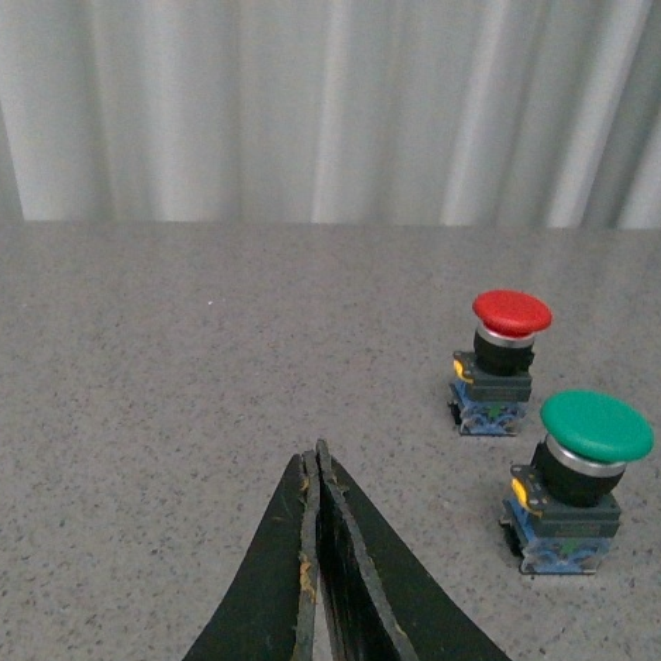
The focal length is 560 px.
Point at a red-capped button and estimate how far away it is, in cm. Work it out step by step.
Pixel: (510, 313)
Endpoints: (474, 301), (549, 326)
Apparent span = sqrt((549 - 474)^2 + (326 - 301)^2) = 79 px
Actual span: about 3.8 cm
Depth = focal length * actual span / apparent span = 560 * 3.8 / 79 = 26.9 cm
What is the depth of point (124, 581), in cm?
23.5
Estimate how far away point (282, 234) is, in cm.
59.4
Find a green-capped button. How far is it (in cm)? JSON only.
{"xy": [592, 423], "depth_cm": 20.6}
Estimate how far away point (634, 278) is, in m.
0.504
